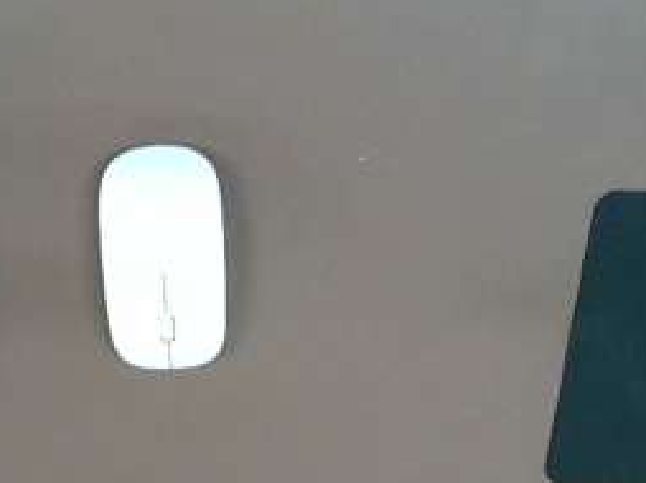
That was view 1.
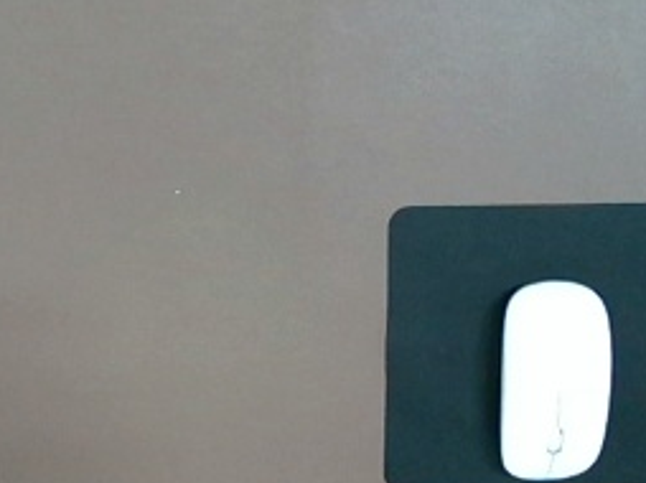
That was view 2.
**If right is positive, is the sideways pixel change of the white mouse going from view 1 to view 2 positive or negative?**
Positive.

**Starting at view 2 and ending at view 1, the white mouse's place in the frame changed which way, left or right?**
Left.

